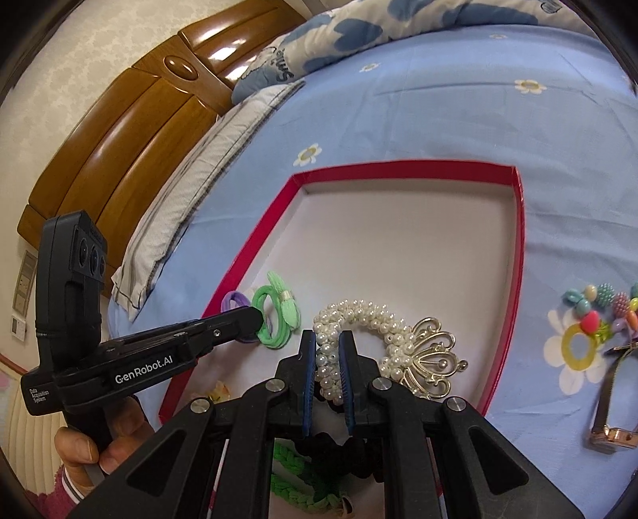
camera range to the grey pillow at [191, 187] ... 45.9 centimeters
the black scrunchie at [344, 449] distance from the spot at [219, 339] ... 10.0 centimeters
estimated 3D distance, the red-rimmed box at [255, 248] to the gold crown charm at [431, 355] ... 18.0 centimeters
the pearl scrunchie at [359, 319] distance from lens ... 13.8 centimeters
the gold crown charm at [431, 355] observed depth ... 10.7 centimeters
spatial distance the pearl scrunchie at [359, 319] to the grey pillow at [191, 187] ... 49.7 centimeters
